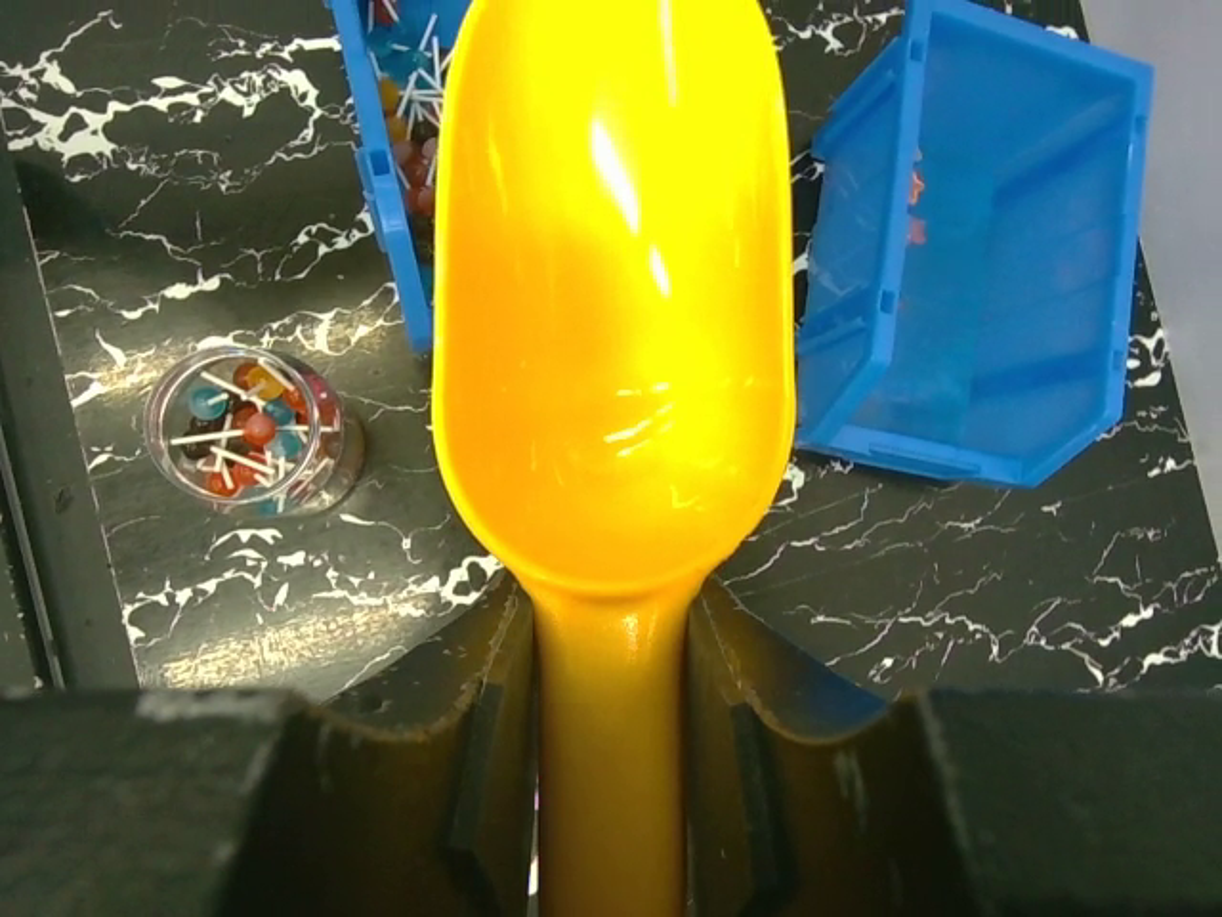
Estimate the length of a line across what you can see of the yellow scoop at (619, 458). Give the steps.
Physical span ~ 5.4 cm
Opposite edges: (440, 458), (785, 458)
Span in the image = 785 - 440 = 345 px
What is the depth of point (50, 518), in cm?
38.6
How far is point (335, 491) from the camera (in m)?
0.383
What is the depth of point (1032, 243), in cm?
47.2
